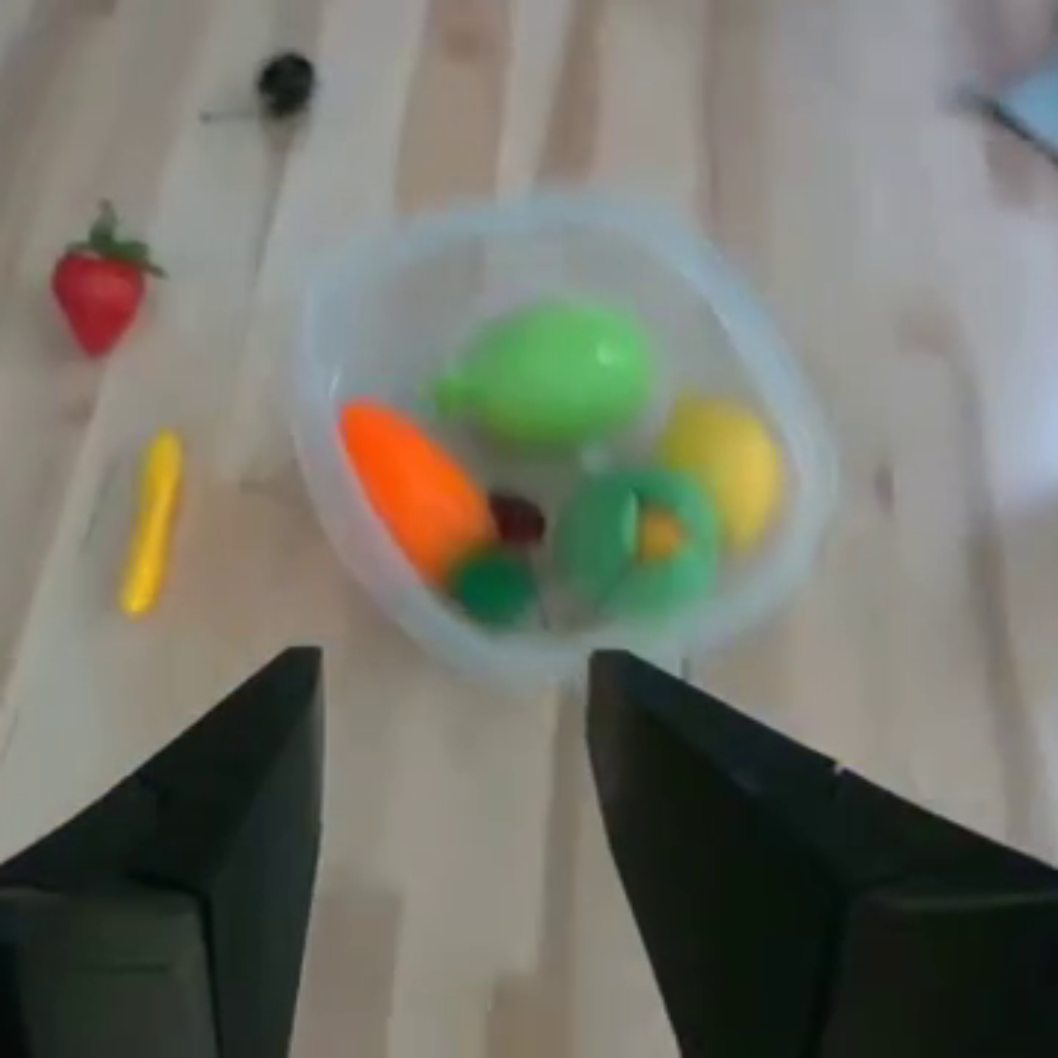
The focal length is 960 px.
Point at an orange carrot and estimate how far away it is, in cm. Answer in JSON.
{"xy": [415, 486], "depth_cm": 30.2}
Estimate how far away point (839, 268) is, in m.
0.42
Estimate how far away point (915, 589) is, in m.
0.36
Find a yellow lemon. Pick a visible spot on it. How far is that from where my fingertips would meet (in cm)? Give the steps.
Where the fingertips would meet: pixel (482, 687), depth ≈ 10.9 cm
Yellow lemon: pixel (724, 465), depth ≈ 32.2 cm
Ahead = object depth - fingertip depth = 32.2 - 10.9 = 21.3 cm
Right of the fingertips ≈ 10.2 cm
Down from the fingertips ≈ -3.8 cm
Distance = √(ahead² + right² + down²) = √(21.3² + 10.2² + (-3.8)²) = 23.9 cm
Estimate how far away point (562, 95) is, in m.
0.44
